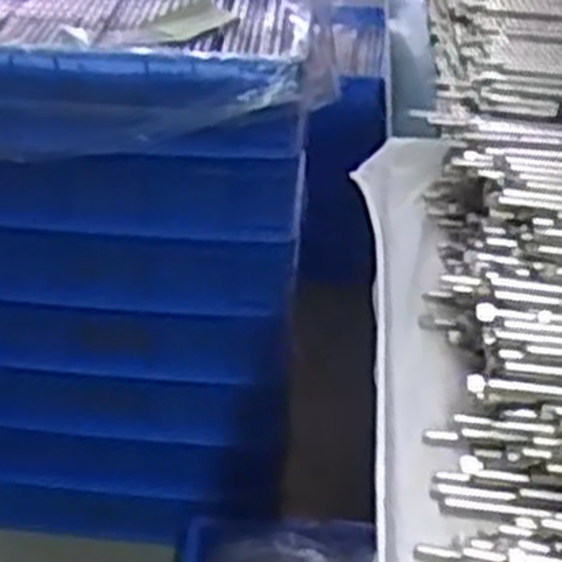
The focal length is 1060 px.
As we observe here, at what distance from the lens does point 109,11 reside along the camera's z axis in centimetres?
118.8

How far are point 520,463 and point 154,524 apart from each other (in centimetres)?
96.3

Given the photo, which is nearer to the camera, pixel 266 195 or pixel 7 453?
pixel 266 195

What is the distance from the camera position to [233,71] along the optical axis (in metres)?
1.058

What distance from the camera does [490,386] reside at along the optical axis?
57.3 cm

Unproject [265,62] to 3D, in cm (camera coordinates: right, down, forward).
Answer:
(-1.6, -21.8, 105.4)

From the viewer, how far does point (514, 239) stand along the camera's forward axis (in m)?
0.650

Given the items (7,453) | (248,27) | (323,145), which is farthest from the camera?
(323,145)

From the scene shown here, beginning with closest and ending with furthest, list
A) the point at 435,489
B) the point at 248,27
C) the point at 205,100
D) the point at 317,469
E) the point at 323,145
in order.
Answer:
1. the point at 435,489
2. the point at 205,100
3. the point at 248,27
4. the point at 317,469
5. the point at 323,145

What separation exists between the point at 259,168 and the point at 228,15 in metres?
0.206

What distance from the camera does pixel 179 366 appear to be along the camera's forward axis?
126.0 cm

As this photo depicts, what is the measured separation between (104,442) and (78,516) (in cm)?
16.4

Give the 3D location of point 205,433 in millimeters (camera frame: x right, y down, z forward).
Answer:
(-93, 187, 1303)

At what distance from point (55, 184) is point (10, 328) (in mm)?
214

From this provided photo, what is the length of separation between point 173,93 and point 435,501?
2.067ft

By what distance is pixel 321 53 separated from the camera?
1.117 meters

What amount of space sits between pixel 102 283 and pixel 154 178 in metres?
0.163

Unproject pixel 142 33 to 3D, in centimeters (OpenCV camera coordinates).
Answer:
(-15.3, -27.4, 116.1)

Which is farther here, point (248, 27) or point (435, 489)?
point (248, 27)

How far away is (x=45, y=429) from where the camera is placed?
1346 mm

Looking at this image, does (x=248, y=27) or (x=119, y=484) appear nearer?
(x=248, y=27)

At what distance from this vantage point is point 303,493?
5.190 ft

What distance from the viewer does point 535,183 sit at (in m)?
0.661
